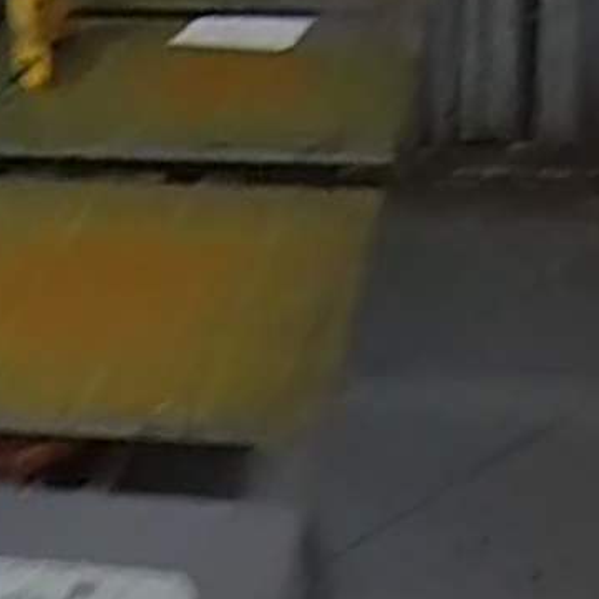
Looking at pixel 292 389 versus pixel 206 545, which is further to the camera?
pixel 292 389

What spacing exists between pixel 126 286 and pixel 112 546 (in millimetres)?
262

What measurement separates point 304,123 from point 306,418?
60.0 centimetres

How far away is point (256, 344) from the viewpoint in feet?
3.21

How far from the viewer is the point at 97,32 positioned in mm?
1557

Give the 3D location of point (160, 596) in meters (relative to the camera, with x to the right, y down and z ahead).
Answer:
(-0.091, 0.194, 0.743)

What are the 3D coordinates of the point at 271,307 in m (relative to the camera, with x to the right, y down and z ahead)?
(-0.023, 0.007, 0.953)

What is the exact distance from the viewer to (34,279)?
109.4 cm

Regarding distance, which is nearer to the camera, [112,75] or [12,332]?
[12,332]

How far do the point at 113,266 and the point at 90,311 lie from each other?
0.153ft

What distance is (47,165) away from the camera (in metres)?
1.38

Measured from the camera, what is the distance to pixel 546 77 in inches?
108.46

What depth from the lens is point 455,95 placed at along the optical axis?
2645 millimetres

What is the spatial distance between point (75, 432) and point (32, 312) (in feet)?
0.64

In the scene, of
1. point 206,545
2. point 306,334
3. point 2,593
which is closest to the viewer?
point 2,593

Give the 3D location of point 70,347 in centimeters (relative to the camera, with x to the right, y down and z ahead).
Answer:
(-21.0, 4.5, 106.5)

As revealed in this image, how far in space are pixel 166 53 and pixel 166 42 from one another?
0.01 metres

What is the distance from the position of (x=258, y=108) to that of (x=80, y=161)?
0.879 ft

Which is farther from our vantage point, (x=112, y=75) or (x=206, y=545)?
(x=112, y=75)

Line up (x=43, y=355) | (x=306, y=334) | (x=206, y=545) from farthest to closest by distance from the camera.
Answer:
1. (x=43, y=355)
2. (x=306, y=334)
3. (x=206, y=545)

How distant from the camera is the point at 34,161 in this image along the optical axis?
138.3cm

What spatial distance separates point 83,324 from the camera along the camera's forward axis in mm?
1051

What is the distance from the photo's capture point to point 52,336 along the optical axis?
1067 millimetres
